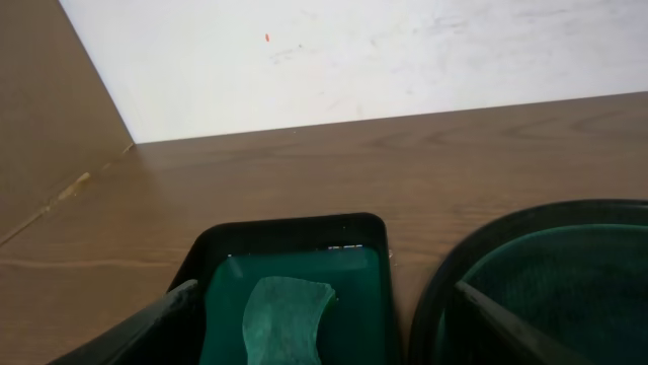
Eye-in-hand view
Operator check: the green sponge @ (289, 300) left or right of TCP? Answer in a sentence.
From the hand's current position, the green sponge @ (289, 300) is to the left.
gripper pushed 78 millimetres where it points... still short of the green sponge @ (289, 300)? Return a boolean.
true
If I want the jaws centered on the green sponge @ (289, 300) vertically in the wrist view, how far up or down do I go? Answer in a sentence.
Measured in the wrist cam image, the green sponge @ (289, 300)'s vertical distance from the end effector's aim line is 126 millimetres down.
